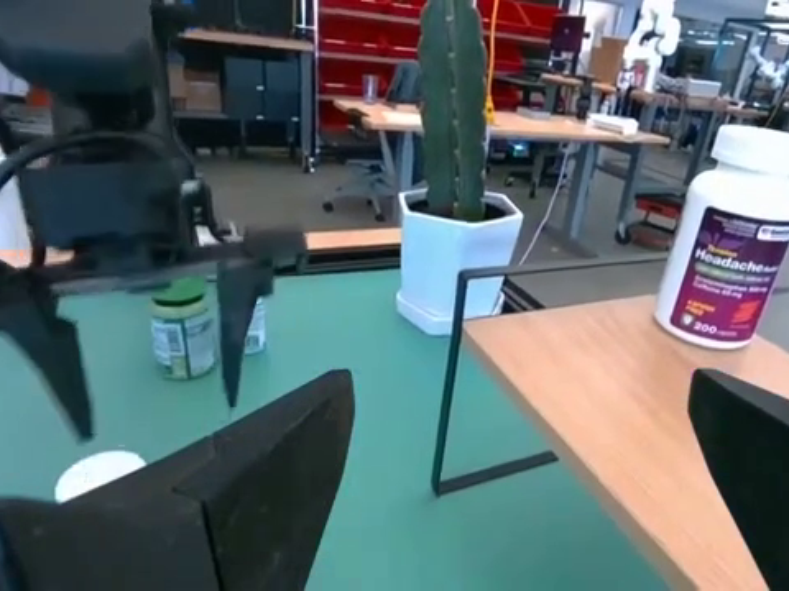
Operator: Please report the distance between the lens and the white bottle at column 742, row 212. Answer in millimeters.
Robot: 295 mm.
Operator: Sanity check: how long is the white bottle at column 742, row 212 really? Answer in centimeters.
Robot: 12.9 cm.
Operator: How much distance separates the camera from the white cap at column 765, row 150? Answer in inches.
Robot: 11.3 in.
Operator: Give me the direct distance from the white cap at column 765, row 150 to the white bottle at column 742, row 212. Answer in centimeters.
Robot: 3.5 cm.
